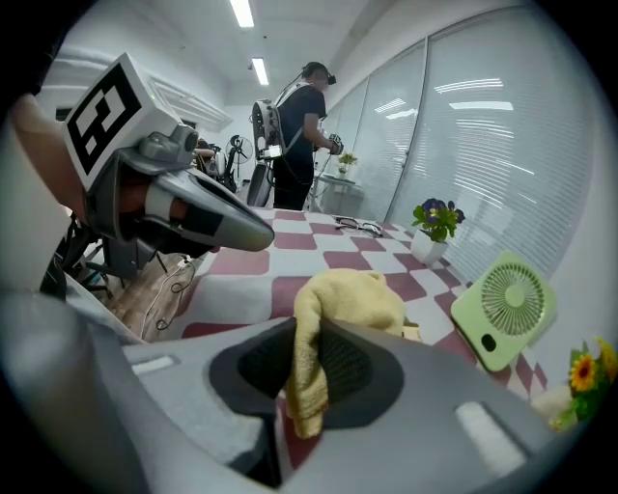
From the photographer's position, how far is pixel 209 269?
7.00 inches

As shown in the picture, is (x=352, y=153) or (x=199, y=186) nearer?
(x=199, y=186)

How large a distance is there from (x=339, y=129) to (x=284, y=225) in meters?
2.905

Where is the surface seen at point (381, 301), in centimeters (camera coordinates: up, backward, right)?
(-4.6, -11.0, 6.0)

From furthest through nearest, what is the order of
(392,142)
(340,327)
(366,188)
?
(366,188), (392,142), (340,327)

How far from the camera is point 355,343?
0.212 ft

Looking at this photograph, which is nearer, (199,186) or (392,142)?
(199,186)

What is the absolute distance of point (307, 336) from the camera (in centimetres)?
9.5

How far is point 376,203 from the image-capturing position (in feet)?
4.255

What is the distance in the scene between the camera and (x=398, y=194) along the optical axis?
3.341 feet

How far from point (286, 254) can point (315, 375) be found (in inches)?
7.13

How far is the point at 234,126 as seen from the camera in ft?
10.229

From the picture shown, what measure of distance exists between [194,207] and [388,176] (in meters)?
1.414

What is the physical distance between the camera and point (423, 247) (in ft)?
0.947

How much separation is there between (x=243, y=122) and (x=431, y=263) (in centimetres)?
498.3

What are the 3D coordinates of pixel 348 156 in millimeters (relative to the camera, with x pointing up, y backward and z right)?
(1018, -1470, 432)

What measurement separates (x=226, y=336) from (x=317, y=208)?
250.6 centimetres

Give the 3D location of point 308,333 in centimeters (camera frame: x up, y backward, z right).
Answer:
(-6.3, -9.5, -0.1)

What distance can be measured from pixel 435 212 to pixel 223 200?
38.2cm

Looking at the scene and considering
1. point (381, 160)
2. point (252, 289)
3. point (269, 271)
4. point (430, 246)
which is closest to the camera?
point (252, 289)

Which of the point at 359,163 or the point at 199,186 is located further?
the point at 359,163

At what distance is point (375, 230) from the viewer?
40.9cm

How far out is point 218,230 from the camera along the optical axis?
95 millimetres
